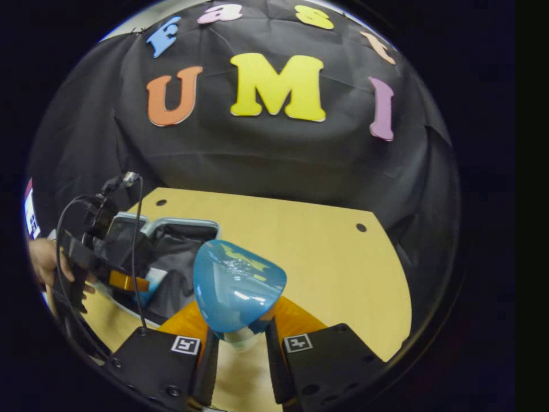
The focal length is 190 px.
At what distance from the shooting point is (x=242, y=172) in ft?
2.44

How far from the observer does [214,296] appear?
2.74 inches

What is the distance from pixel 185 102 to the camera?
61.7 cm

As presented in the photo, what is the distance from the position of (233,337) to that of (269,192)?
2.392 feet

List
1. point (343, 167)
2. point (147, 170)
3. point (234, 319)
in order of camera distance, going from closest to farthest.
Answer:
1. point (234, 319)
2. point (343, 167)
3. point (147, 170)

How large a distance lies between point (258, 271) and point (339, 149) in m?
0.70

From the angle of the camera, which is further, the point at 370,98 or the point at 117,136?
the point at 117,136

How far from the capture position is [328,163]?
692mm

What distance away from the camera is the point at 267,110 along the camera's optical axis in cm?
59.8

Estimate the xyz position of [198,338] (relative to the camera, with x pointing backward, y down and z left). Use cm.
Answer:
(-6.6, 8.2, 3.6)

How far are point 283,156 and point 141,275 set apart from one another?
0.66 meters

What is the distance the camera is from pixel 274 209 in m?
0.70

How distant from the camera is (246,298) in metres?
0.07

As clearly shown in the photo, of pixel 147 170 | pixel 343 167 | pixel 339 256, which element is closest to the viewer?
pixel 339 256

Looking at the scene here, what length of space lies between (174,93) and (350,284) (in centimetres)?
106.2

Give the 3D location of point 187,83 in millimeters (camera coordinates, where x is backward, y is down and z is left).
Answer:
(-562, -631, 352)

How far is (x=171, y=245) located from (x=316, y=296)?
0.41 metres

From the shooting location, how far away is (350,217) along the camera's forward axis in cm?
71.1

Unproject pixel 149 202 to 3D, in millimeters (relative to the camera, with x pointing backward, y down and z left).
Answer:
(-644, -21, 532)

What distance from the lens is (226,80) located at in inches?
21.55

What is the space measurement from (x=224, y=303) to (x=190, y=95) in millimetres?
874

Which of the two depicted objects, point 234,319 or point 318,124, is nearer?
point 234,319

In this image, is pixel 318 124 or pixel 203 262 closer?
pixel 203 262
